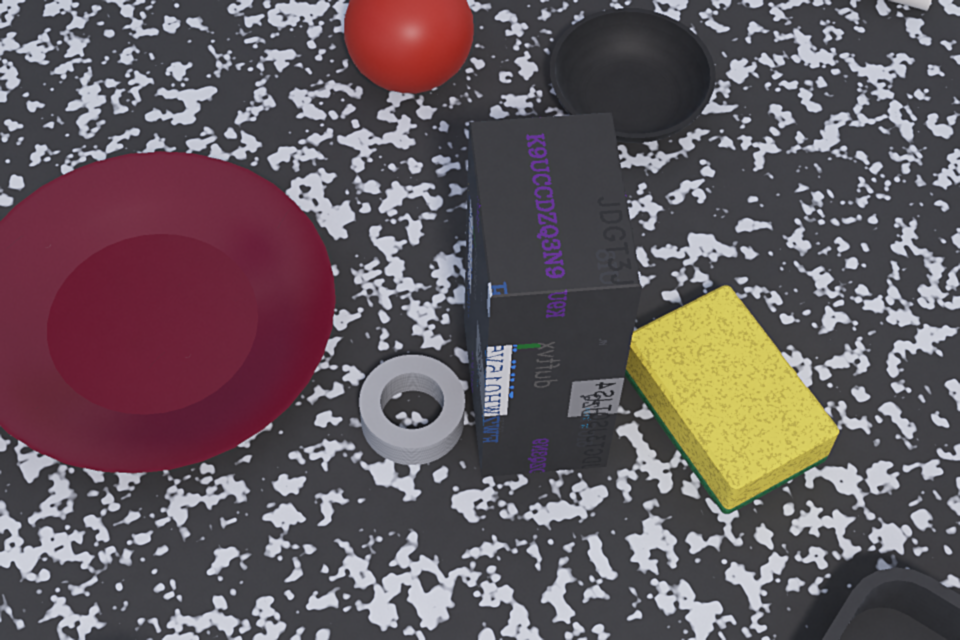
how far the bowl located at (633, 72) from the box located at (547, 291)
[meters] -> Approximately 0.311 m
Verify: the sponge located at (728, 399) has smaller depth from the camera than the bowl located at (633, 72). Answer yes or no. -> Yes
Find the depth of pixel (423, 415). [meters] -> Approximately 0.838 m
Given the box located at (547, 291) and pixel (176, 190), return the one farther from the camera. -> Pixel (176, 190)
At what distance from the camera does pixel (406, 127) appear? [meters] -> Approximately 0.931 m
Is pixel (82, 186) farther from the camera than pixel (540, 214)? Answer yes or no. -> Yes
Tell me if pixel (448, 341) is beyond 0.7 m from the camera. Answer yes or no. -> Yes
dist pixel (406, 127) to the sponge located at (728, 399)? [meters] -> Approximately 0.252 m
